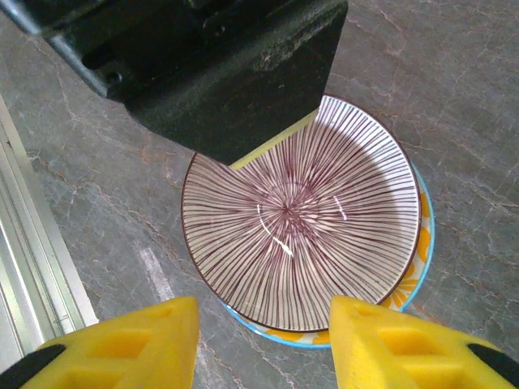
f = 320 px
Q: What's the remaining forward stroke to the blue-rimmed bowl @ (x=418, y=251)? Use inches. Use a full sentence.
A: In the gripper's forward direction, the gap from the tips to the blue-rimmed bowl @ (x=418, y=251) measures 2.2 in.
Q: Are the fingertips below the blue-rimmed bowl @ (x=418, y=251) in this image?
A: Yes.
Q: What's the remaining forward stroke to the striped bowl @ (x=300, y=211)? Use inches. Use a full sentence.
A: In the gripper's forward direction, the gap from the tips to the striped bowl @ (x=300, y=211) measures 3.8 in.
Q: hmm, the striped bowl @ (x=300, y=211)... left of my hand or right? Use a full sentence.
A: For alignment with the striped bowl @ (x=300, y=211), the direction of travel is right.
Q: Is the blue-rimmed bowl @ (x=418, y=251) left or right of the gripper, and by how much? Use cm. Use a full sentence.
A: The side offset from the fingertips to the blue-rimmed bowl @ (x=418, y=251) works out to 7.4 cm right.
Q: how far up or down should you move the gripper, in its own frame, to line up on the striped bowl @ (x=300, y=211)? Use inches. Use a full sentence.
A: The TCP, moving up or down in the gripper's own frame to center on the striped bowl @ (x=300, y=211), needs to go 0.8 in down.
